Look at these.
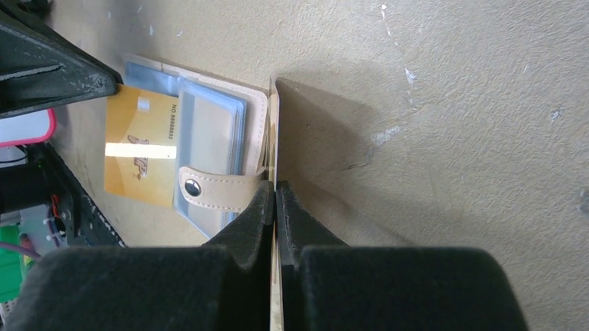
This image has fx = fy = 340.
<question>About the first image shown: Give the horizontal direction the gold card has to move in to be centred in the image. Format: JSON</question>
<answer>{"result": "right"}</answer>
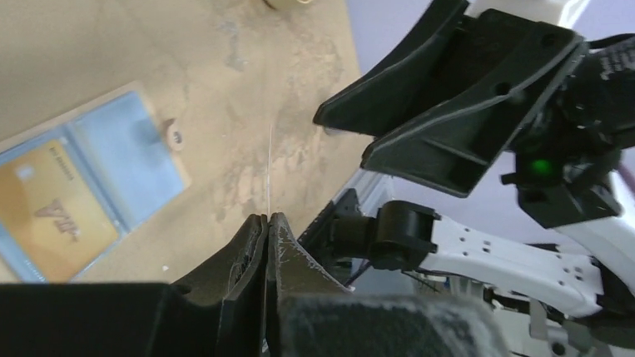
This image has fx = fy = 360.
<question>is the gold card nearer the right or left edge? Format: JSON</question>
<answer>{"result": "left"}</answer>
